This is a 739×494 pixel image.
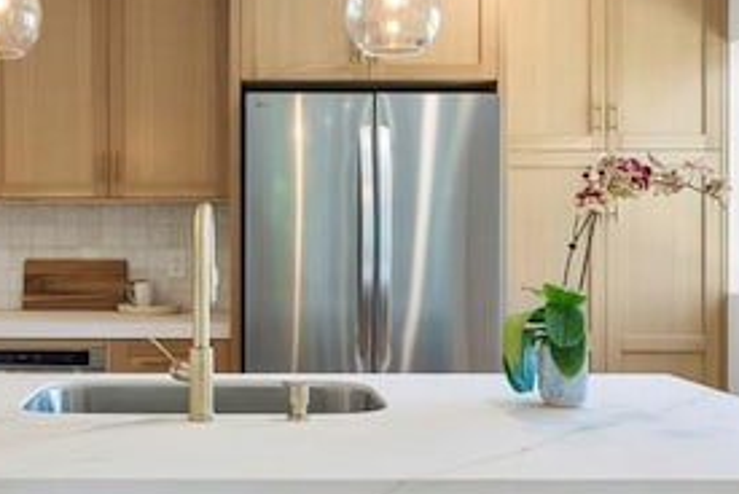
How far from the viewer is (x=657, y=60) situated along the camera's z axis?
3.80 meters

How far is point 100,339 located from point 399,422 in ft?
6.33

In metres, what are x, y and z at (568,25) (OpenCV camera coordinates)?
(0.74, -0.85, 3.76)

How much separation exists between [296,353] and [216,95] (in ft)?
3.68

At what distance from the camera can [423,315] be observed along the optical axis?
10.8 feet

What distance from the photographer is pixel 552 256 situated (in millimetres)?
3763

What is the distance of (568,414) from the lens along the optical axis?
1.81 meters

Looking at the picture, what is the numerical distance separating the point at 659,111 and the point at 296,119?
4.81ft

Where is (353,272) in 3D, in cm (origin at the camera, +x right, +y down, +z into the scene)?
(-6, 9, 324)

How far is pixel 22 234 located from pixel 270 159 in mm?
1322

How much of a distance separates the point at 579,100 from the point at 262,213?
4.47ft

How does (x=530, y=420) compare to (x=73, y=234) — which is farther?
(x=73, y=234)

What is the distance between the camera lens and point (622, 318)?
3.80 metres

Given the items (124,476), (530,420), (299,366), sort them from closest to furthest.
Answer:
1. (124,476)
2. (530,420)
3. (299,366)

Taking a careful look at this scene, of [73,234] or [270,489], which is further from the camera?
[73,234]

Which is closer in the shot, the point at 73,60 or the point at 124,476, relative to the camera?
the point at 124,476

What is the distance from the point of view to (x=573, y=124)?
377 cm

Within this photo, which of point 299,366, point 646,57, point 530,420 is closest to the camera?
point 530,420

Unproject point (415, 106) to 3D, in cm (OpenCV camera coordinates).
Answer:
(15, -49, 330)

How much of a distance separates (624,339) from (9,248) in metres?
2.51

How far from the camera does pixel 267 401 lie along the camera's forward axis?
6.90 ft

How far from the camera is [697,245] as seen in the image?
3830 mm

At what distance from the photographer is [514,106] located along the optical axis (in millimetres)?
3740
